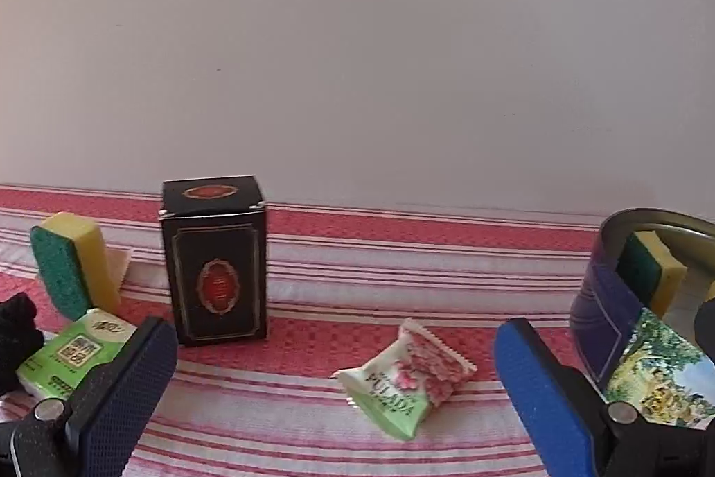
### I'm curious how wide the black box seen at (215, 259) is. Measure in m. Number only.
0.053

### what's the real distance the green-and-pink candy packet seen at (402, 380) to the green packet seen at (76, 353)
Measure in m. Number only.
0.168

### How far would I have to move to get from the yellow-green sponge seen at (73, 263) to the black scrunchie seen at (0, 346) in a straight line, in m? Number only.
0.066

